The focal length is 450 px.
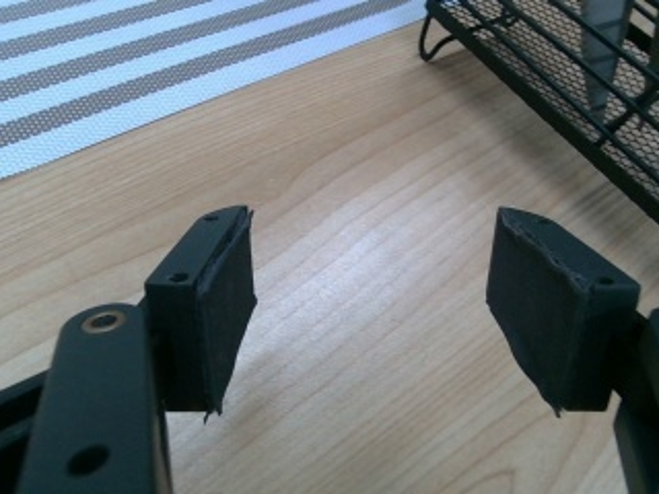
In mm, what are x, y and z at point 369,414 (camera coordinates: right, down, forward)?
(12, 52, 137)

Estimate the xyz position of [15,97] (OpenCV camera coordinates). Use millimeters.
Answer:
(-125, -59, 180)

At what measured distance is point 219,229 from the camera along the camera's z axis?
9.4 cm

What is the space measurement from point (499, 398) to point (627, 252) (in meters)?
0.088

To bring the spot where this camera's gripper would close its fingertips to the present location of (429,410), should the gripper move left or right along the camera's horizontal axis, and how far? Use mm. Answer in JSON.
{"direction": "right", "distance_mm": 23}

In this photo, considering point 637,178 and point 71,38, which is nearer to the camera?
point 637,178

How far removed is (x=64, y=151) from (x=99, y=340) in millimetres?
131

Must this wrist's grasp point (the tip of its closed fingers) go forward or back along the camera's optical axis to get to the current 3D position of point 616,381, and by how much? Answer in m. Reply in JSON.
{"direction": "back", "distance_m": 0.033}

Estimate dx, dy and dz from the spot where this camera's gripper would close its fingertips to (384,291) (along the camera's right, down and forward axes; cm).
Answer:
(1.1, 2.0, 5.0)

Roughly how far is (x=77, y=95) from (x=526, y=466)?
21.4 centimetres

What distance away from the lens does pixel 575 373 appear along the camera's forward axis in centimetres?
7.5

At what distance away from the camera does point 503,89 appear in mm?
218

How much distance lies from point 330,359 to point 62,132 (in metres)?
0.134

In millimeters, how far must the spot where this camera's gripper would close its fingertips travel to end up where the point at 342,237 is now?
59

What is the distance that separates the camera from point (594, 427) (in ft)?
0.466

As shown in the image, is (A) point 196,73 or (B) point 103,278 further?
(A) point 196,73

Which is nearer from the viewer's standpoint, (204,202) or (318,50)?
(204,202)

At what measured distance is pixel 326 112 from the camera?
19.6 cm

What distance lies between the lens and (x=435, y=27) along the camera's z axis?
23.3 cm

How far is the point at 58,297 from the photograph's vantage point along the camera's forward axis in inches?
5.67

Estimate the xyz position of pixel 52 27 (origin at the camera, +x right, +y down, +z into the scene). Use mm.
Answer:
(-123, -98, 202)

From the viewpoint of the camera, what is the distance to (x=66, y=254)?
0.151 m

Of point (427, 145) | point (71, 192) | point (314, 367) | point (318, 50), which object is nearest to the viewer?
point (314, 367)

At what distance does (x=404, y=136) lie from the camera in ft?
0.637

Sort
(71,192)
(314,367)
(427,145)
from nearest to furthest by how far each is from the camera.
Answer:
1. (314,367)
2. (71,192)
3. (427,145)

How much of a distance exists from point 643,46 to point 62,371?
0.262 metres

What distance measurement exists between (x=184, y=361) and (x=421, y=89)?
176 mm
